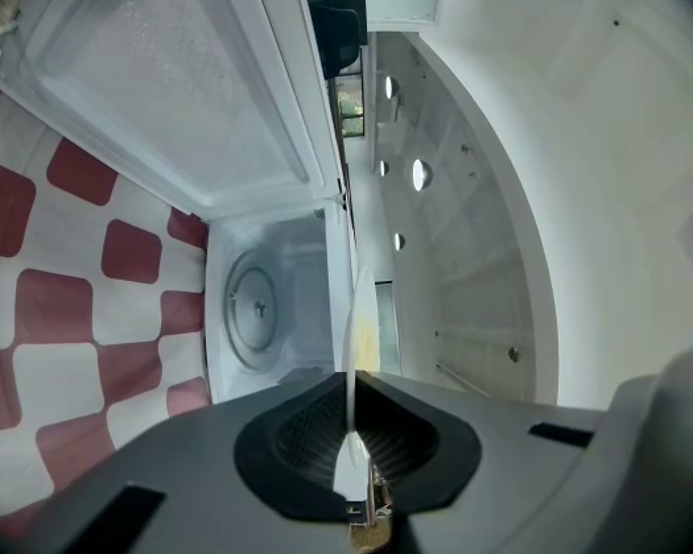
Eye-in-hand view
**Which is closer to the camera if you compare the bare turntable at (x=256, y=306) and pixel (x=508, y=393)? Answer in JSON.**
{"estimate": "bare turntable at (x=256, y=306)"}

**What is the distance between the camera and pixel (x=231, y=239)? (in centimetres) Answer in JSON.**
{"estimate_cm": 31.8}

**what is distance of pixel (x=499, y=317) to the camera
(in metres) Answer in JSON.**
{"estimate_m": 2.971}

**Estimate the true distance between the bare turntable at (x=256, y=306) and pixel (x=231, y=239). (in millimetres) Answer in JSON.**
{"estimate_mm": 142}

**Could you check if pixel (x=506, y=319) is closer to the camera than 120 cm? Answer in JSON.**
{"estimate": false}

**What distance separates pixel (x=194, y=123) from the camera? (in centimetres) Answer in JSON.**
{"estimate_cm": 13.0}

